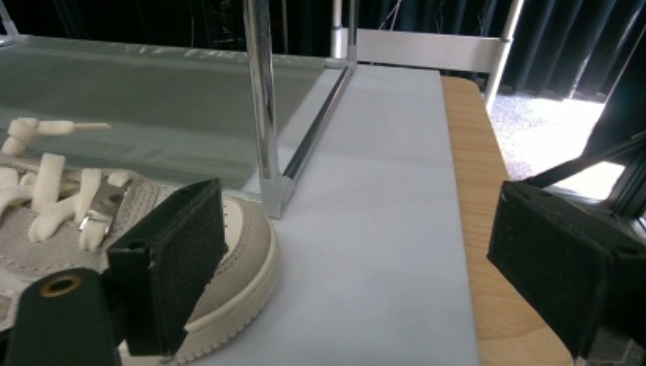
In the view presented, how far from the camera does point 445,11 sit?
5.448 ft

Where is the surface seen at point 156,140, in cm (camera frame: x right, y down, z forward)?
(-12.4, -3.2, 25.4)

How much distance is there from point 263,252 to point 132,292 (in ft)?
0.25

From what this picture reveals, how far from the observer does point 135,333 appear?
62 millimetres

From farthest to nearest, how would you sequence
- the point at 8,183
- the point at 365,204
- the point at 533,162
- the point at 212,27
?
the point at 212,27, the point at 533,162, the point at 365,204, the point at 8,183

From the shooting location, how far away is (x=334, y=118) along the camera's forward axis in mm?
296

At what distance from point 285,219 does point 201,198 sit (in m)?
0.11

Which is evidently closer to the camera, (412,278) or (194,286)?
(194,286)

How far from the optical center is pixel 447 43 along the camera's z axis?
1.17 meters

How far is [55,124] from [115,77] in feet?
0.91

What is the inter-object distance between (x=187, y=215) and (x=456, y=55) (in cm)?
129.6

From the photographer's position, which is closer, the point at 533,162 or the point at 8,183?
the point at 8,183

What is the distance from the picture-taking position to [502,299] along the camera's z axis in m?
0.15

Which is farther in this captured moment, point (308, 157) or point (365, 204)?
point (308, 157)

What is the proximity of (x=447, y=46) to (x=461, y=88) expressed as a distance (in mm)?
930

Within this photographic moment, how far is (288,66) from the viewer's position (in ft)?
1.32

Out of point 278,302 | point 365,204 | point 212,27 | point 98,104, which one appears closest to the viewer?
point 278,302

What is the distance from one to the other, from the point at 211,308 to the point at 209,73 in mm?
323

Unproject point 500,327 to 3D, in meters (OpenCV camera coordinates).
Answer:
(0.075, 0.061, 0.143)

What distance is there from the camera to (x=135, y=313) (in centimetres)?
6.1

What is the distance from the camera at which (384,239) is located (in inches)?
7.04

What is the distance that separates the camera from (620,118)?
3.550ft

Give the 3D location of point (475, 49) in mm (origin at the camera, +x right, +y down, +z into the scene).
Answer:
(521, -456, 1161)
